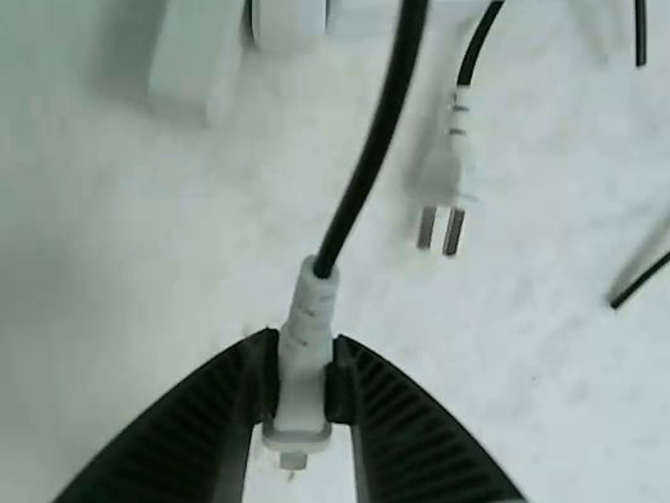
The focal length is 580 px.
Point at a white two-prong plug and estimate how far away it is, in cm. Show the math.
Location: (445, 174)
Endpoints: (420, 173), (475, 170)
Span in pixels = √((475 − 420)² + (173 − 170)²) = 55 px
True span ≈ 2.0 cm
Distance = focal length × true span / span in pixels = 580 × 2.0 / 55 = 21.1 cm
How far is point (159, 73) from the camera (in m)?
0.18
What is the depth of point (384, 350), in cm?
21.8
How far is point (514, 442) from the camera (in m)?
0.23
